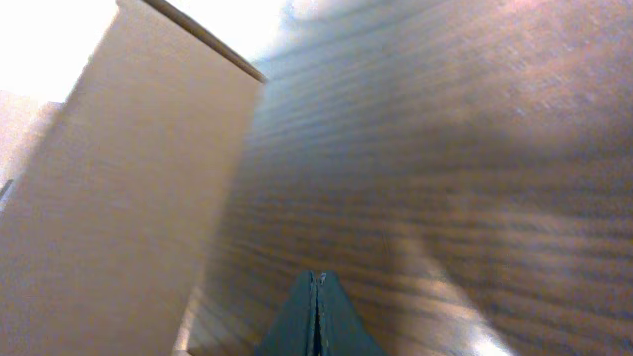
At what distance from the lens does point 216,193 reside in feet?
0.431

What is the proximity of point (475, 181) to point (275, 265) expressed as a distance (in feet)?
0.386

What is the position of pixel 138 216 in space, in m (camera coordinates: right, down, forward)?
(-0.063, 0.014, 0.114)

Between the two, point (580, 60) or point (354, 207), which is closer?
point (580, 60)

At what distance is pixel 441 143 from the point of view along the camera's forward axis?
0.391 ft

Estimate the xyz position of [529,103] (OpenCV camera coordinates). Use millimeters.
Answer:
(66, -23, 99)

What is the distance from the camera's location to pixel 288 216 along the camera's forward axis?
0.180 metres

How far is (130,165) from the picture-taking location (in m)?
0.111

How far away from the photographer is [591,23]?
9.1cm

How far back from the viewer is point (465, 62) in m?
0.117

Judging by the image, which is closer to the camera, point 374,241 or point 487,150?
point 487,150

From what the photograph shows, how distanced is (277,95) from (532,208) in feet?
0.510

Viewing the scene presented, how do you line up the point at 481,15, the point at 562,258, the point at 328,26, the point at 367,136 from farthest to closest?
the point at 328,26 > the point at 367,136 > the point at 481,15 > the point at 562,258

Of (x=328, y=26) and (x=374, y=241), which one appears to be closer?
(x=374, y=241)

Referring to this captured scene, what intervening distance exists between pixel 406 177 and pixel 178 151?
88mm

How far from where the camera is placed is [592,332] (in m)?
0.082

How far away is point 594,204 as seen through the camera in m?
0.085

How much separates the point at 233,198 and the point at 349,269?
11.8 cm

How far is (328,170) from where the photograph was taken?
0.162 meters

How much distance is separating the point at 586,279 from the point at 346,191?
9.0 centimetres

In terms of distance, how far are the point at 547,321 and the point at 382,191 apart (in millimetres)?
68

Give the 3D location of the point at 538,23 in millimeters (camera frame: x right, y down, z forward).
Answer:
(70, -48, 101)

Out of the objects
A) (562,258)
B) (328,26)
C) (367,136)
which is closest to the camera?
(562,258)
